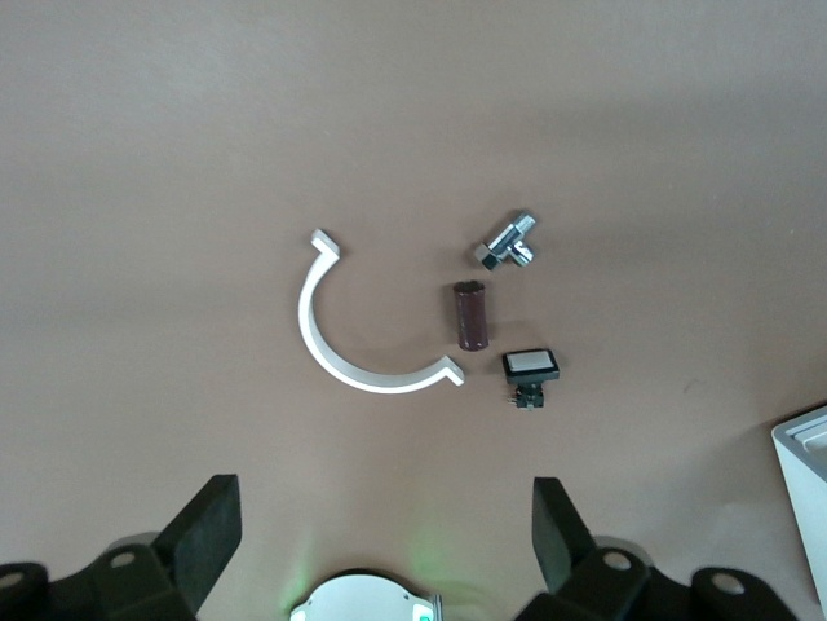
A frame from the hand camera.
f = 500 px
Input: To approach the white curved bracket from the side away from the silver fitting, do I come in from the left or right, in the camera view?
Output: left
Input: Splitting the picture with one vertical line so the white curved bracket and the silver fitting land on different sides, which side gets the silver fitting: left or right?
Output: right
Input: If you cropped rows off the bottom of the photo one at a time, which of the silver fitting or the white curved bracket would disappear first?
Output: the white curved bracket
